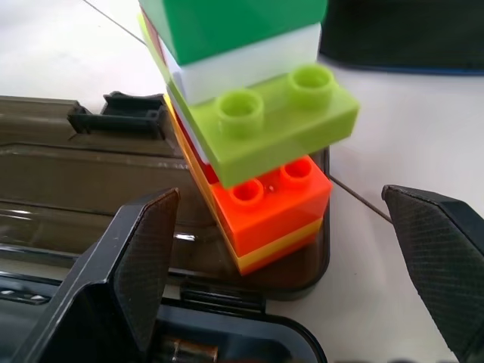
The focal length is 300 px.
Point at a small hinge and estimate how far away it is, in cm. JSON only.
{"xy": [212, 295], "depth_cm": 9.6}
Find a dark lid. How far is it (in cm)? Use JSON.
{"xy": [76, 207], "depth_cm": 12.5}
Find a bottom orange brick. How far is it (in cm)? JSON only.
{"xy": [286, 245], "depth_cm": 10.3}
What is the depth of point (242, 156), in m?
0.061
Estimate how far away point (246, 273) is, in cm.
10.6
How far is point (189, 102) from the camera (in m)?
0.068
